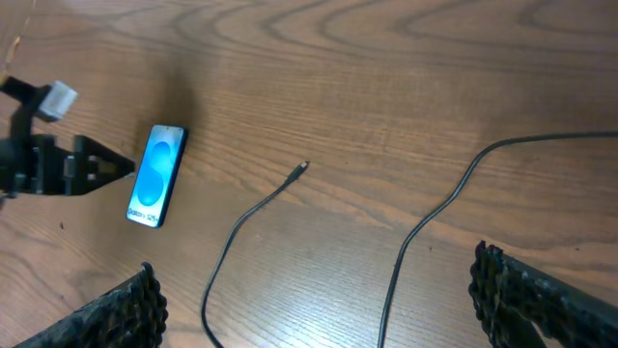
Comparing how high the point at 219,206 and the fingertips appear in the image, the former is higher.
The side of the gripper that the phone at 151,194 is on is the left.
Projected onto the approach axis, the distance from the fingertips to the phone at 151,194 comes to 33.9 centimeters.
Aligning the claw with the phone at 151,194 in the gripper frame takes 23.5 centimeters left and 15.4 centimeters down.
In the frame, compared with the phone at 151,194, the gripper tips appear lower.
